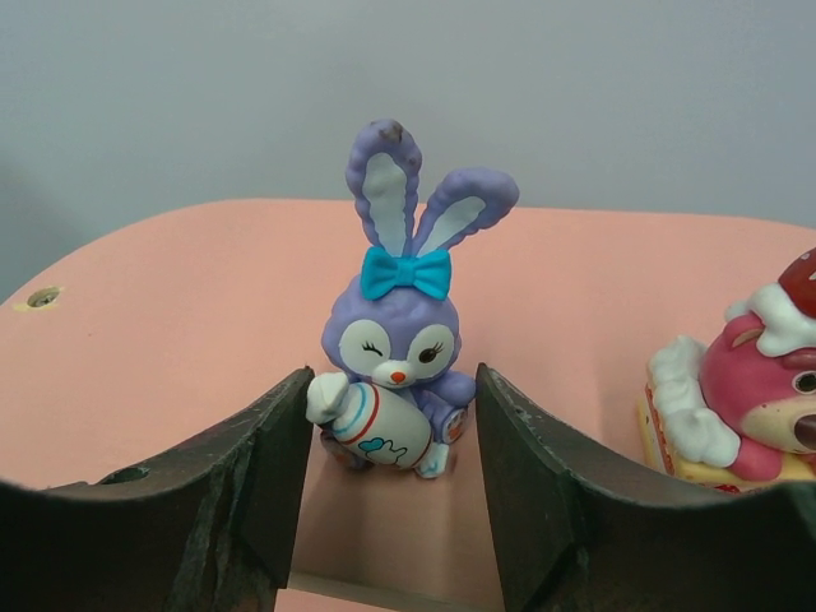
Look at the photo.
Operator: Hey, is the bunny within 6 centimetres of your fingertips right now?
Robot: Yep.
Operator: What's the distance from the claw tips to the pink bear figurine seen at (735,400) in centimeters? Round it. Spell it out.
Robot: Nine centimetres.
